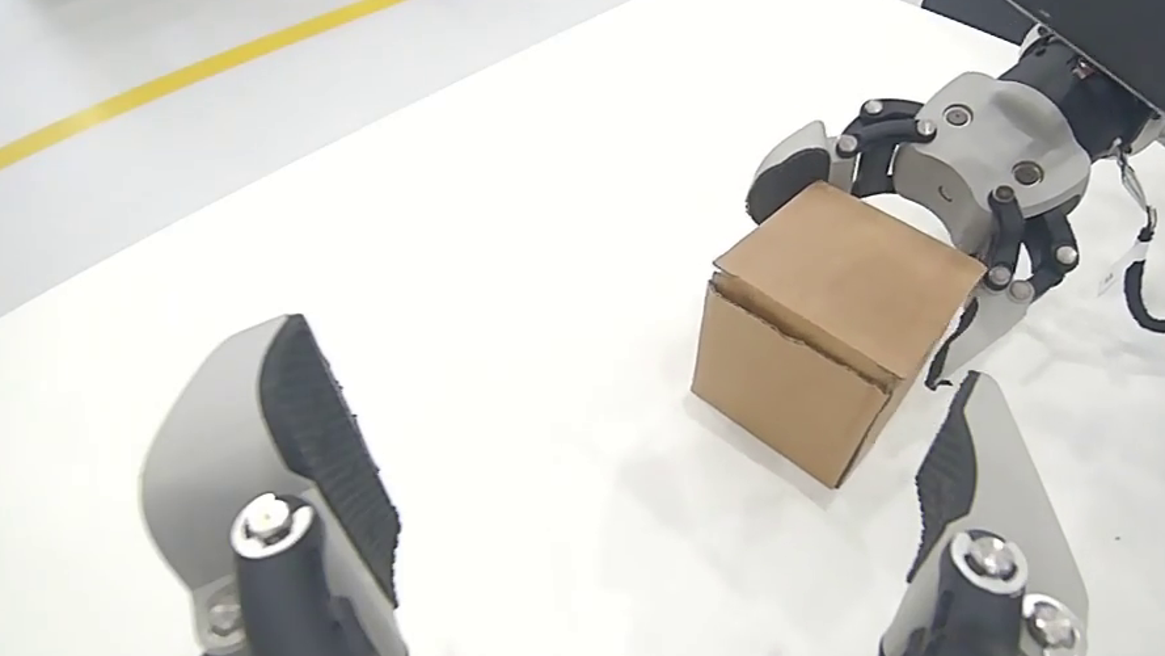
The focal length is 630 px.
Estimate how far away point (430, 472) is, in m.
0.28
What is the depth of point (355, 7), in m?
1.85
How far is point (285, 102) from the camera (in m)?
1.55
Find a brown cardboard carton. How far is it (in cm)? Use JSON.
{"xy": [827, 311], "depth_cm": 22.8}
